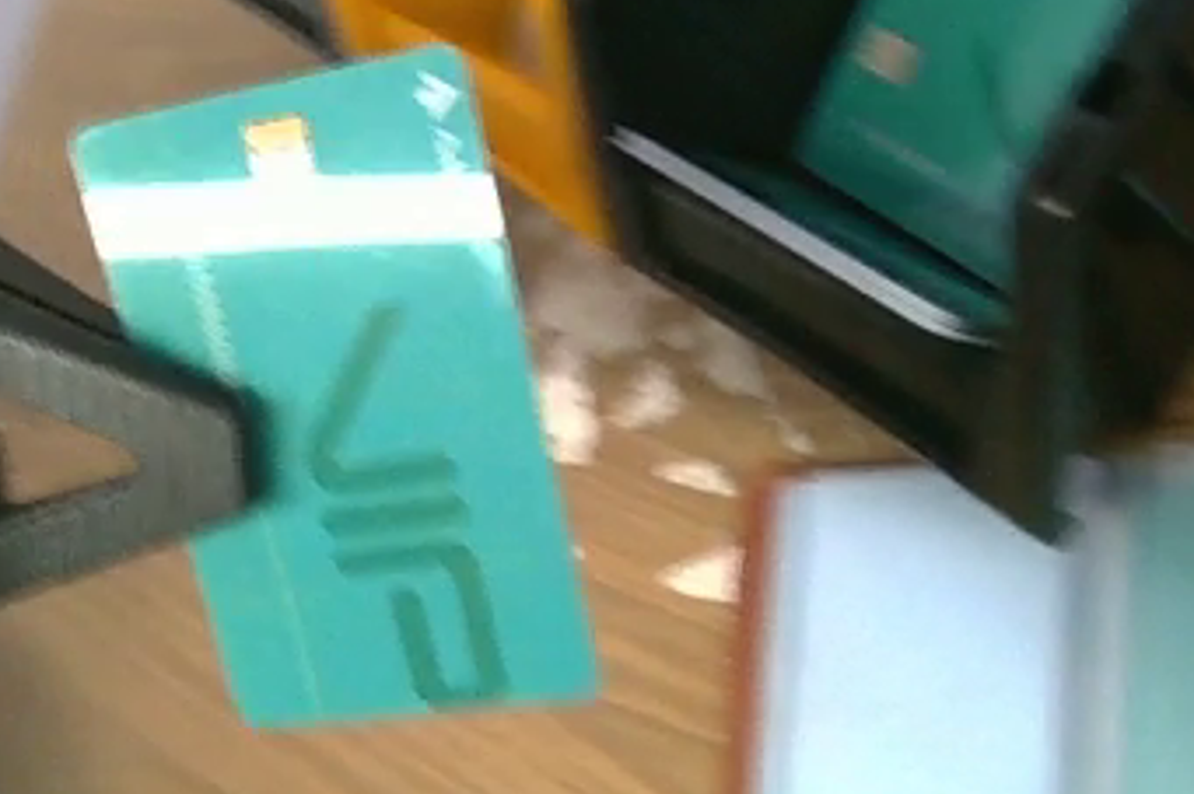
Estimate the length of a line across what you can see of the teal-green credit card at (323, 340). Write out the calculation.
True span ≈ 8.5 cm
Edge pixels: (264, 89), (412, 716)
Apparent span = √((412 − 264)² + (716 − 89)²) = 644 px
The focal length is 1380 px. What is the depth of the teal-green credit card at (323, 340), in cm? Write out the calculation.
Distance = focal length × true span / apparent span = 1380 × 8.5 / 644 = 18.2 cm
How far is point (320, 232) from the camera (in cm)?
17.3
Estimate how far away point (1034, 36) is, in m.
0.252
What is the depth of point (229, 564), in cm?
18.8
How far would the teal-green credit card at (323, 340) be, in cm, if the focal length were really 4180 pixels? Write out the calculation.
Distance = focal length × true span / apparent span = 4180 × 8.5 / 644 = 55.2 cm
